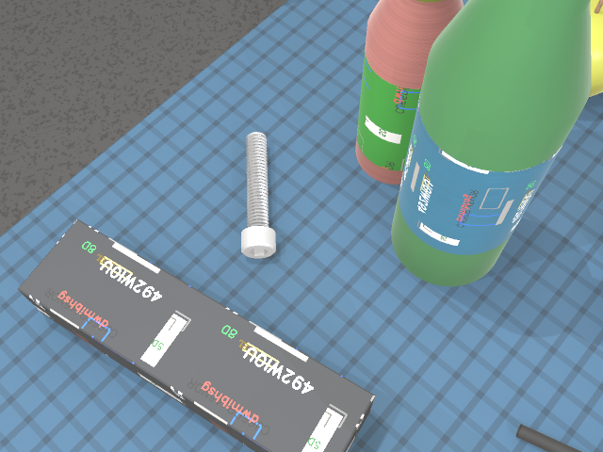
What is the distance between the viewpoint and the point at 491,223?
0.300 m

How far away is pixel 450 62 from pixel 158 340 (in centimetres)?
17.8

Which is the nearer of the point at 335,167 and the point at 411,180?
the point at 411,180

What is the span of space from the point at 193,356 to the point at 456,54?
6.86 inches

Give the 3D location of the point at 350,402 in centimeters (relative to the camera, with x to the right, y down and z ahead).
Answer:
(2.1, 7.8, 30.1)

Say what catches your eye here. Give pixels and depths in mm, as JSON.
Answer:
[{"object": "bolt", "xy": [257, 201], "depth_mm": 372}]

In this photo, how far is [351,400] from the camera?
301 mm

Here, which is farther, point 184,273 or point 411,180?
point 184,273

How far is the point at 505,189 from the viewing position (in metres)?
0.273

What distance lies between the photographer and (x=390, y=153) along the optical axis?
36.5 centimetres

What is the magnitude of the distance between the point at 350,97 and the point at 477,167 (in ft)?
0.570

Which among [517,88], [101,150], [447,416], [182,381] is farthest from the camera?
[101,150]

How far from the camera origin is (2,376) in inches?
13.60

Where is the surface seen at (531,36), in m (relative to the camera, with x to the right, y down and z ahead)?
(0.072, -0.060, 0.215)

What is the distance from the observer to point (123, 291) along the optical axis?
32.7 centimetres

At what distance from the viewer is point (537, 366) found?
13.49 inches

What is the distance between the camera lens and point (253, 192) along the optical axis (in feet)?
1.229
